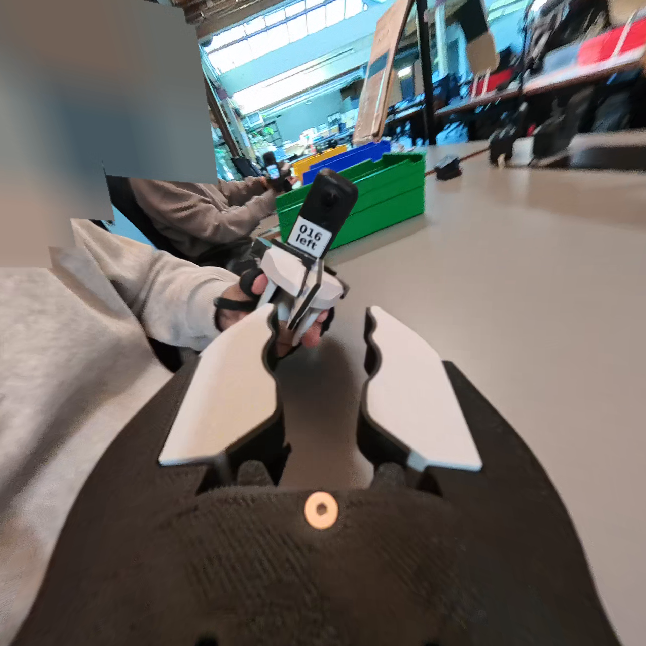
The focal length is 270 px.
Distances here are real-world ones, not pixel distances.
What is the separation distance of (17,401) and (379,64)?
150.7 centimetres

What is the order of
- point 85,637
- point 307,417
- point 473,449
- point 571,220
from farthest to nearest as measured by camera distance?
point 571,220 > point 307,417 > point 473,449 > point 85,637

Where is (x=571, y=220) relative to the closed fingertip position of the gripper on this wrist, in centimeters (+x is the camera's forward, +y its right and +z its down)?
(19.8, 31.5, -12.3)

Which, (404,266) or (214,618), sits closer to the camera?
(214,618)

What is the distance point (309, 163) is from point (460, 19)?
1941mm

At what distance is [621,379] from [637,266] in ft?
0.479

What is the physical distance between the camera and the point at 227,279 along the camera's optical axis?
363mm

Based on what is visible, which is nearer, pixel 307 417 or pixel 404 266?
pixel 307 417

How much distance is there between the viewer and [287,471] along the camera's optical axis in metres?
0.201

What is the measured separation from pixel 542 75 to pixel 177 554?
298.3 cm

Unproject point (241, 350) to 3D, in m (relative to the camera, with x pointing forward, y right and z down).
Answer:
(0.096, -0.029, 0.010)

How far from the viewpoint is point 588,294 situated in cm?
24.0

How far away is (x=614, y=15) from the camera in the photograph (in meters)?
1.322

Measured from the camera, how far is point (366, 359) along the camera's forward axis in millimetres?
108

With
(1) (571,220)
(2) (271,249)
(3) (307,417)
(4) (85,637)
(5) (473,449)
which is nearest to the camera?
(4) (85,637)

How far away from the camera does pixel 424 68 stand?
4.356 feet

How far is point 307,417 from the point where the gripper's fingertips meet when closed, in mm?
126

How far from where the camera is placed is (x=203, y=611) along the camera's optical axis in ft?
0.129

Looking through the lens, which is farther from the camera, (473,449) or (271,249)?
(271,249)

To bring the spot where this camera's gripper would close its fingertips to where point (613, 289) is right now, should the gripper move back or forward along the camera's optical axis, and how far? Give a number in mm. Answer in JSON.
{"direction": "forward", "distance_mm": 90}

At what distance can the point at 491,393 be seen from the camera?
0.198m

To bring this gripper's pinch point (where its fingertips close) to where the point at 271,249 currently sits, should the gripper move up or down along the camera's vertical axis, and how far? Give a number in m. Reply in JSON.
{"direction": "up", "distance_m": 0.044}

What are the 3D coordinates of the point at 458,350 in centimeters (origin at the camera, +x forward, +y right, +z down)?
(23.9, 11.9, 2.4)

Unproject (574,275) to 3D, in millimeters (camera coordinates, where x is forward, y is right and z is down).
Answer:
(264, 244, -46)

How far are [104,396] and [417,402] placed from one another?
30.0cm

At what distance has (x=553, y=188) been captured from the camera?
43.0cm

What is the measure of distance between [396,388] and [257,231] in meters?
1.161
